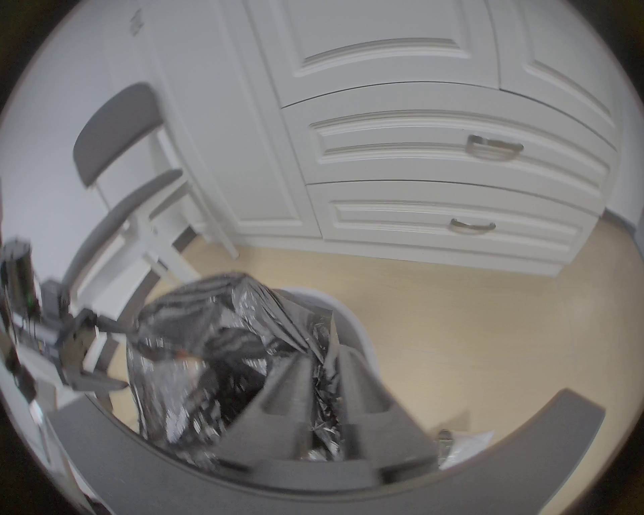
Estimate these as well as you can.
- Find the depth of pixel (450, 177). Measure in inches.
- 10.6 in
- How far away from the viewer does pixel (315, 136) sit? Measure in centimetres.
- 31.1 cm
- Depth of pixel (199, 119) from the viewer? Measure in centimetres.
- 33.5 cm
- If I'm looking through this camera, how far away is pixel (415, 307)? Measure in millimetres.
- 400 mm
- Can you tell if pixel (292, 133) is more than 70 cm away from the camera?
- Nope
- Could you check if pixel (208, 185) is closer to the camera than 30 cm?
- Nope
